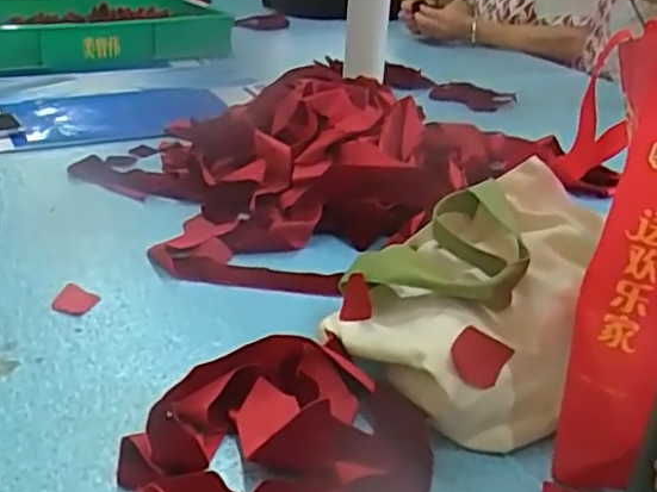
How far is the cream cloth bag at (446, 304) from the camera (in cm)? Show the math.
Edge pixels: (577, 201), (406, 398)
True size: about 18.7 cm
Apparent size = sqrt((577 - 406)^2 + (398 - 201)^2) = 261 px
Focal length: about 740 px
Distance from the camera = focal length * true size / apparent size = 740 * 18.7 / 261 = 53.0 cm
